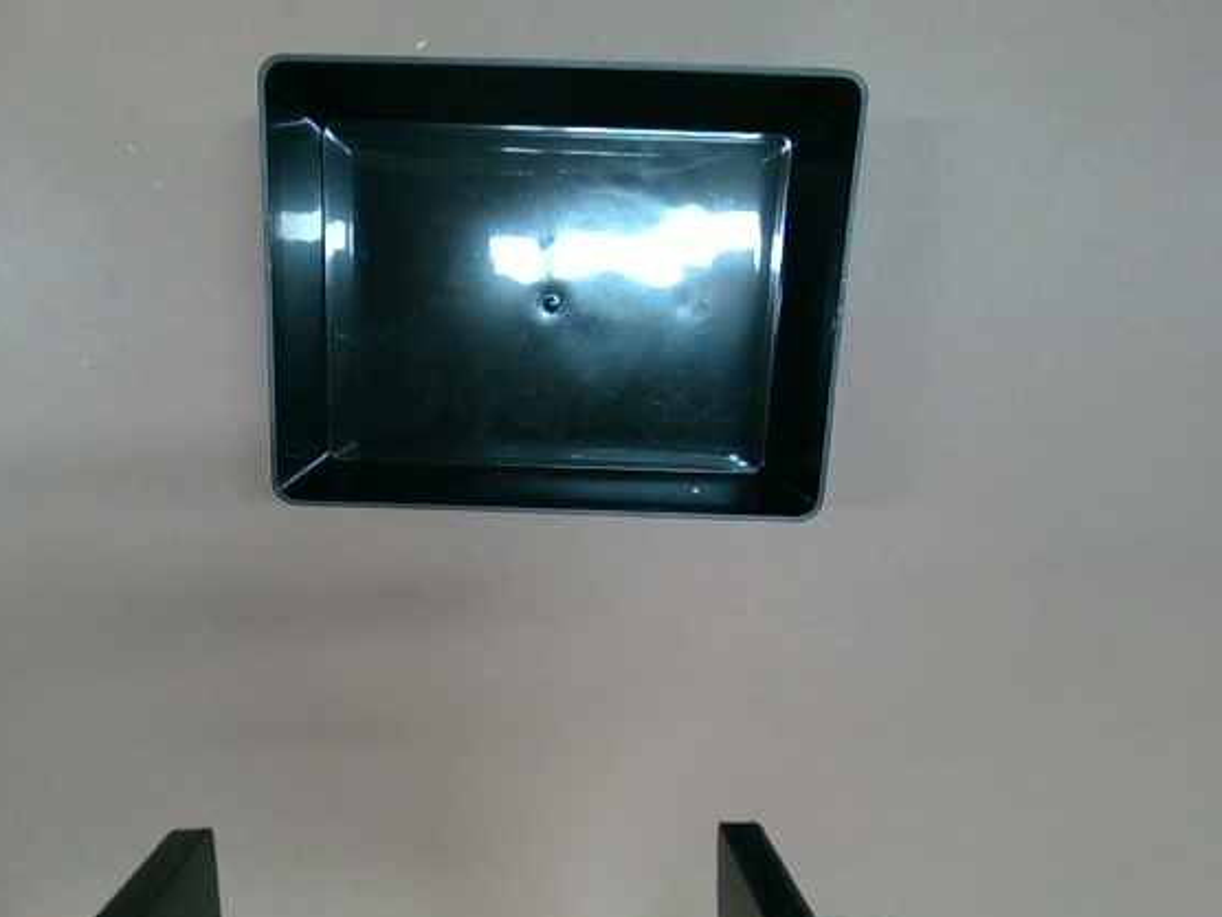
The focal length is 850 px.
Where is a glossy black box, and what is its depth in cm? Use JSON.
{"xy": [554, 280], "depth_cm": 56.6}
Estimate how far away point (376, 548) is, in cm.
61.2
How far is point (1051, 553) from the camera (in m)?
0.595
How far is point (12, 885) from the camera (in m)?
0.685
